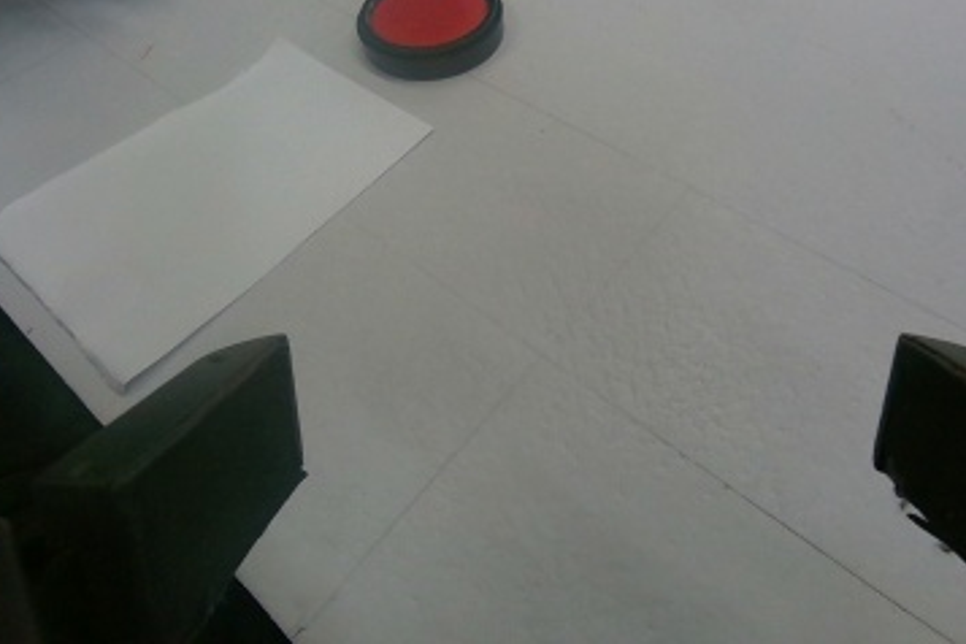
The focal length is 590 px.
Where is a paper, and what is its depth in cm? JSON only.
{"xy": [204, 198], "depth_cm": 23.9}
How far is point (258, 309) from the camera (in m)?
0.211
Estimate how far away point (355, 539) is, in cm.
17.0
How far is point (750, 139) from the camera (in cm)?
24.1
